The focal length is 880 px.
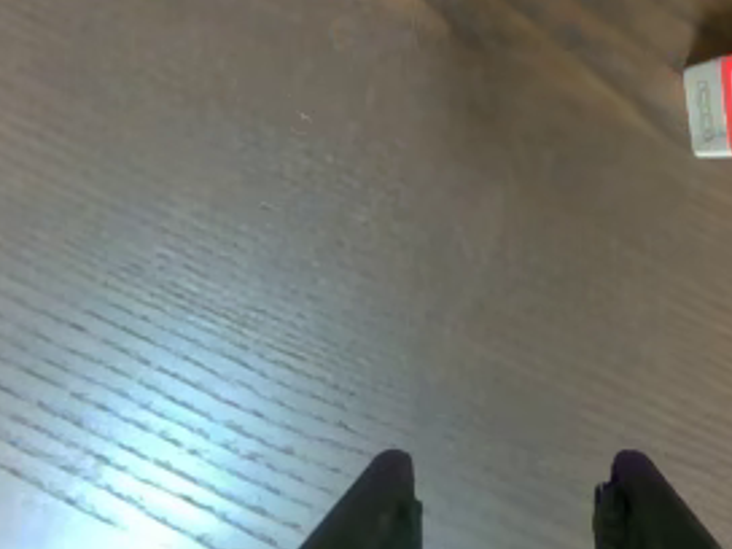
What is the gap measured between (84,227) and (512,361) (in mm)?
139

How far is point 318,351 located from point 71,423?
77 mm

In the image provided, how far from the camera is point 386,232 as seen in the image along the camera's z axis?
0.917 feet

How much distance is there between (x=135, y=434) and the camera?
0.287m

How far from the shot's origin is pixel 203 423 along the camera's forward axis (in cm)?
28.7

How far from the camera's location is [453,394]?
0.938ft

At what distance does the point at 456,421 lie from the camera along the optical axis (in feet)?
0.942

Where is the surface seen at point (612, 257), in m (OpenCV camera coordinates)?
(0.081, -0.006, 0.281)

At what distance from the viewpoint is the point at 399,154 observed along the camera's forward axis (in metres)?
0.276

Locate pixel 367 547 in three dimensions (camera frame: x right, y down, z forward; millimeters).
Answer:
(0, 22, 74)

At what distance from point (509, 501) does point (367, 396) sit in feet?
0.193

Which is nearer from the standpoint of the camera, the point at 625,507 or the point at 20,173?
the point at 625,507

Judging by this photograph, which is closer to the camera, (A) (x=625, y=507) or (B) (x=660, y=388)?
(A) (x=625, y=507)

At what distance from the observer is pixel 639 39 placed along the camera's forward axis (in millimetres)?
272

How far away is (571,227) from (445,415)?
0.241 feet

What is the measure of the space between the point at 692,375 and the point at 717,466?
33 mm

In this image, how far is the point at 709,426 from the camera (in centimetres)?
28.8

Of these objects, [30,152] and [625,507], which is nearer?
[625,507]

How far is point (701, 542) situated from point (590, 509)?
23.1 centimetres

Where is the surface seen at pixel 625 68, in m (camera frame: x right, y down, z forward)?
(0.085, -0.067, 0.273)

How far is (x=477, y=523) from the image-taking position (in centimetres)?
29.1
